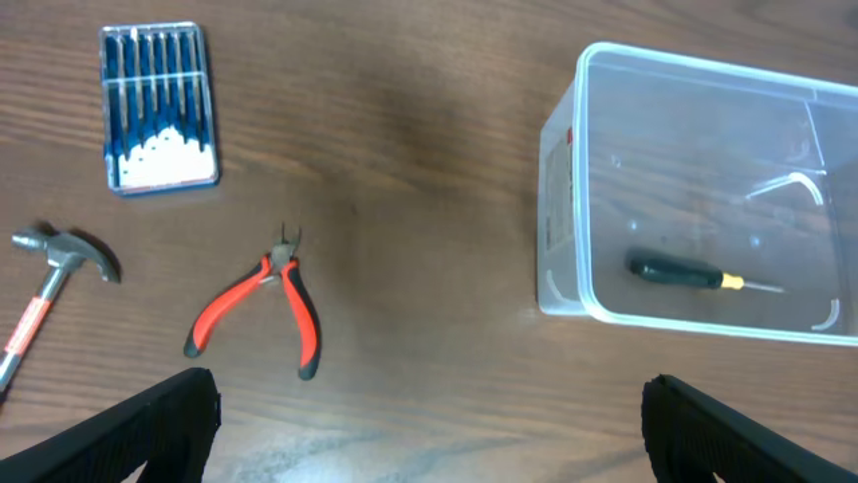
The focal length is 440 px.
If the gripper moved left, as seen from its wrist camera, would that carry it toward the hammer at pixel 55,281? yes
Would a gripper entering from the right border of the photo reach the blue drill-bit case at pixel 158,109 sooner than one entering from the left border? no
